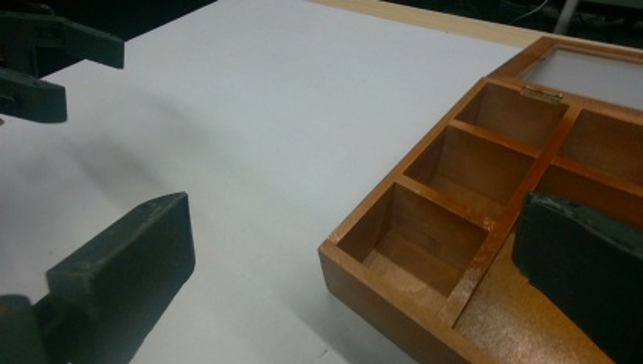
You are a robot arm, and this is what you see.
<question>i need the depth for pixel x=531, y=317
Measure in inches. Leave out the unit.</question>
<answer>7.1</answer>
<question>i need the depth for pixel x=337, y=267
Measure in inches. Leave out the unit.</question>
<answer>6.5</answer>
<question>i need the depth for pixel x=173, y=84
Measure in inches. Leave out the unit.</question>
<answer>15.9</answer>
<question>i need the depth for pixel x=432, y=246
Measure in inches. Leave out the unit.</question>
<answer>8.1</answer>
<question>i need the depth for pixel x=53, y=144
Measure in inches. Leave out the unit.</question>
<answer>13.7</answer>
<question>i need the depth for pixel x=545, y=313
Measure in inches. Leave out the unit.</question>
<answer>7.1</answer>
